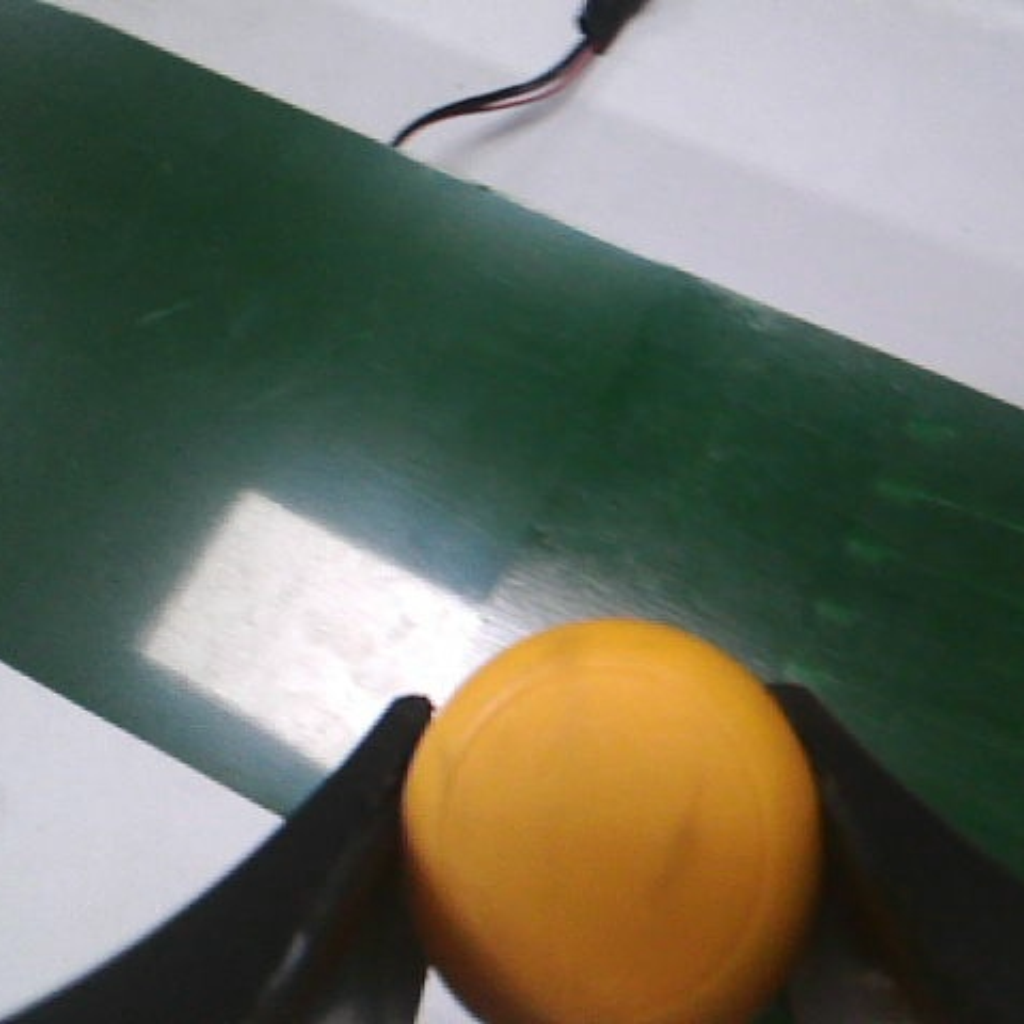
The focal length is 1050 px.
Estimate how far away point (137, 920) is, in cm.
28.7
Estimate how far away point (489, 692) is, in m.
0.097
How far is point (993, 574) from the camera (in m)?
0.220
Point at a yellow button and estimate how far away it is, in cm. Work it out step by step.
Pixel: (615, 826)
Edges: (406, 822), (820, 822)
Apparent size = 820 - 406 = 414 px
Real size ≈ 3.5 cm
Depth = focal length · real size / apparent size = 1050 · 3.5 / 414 = 8.9 cm
